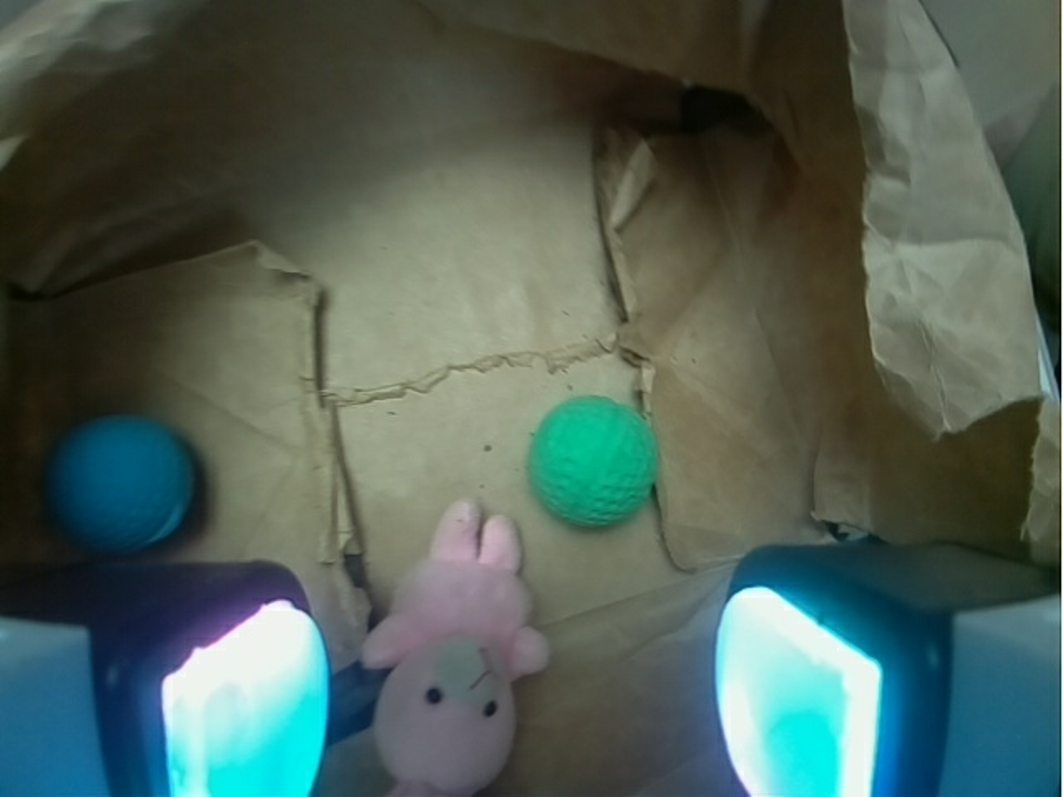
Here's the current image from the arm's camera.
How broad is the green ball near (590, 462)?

~3.8 centimeters.

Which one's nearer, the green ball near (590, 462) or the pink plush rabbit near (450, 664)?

The pink plush rabbit.

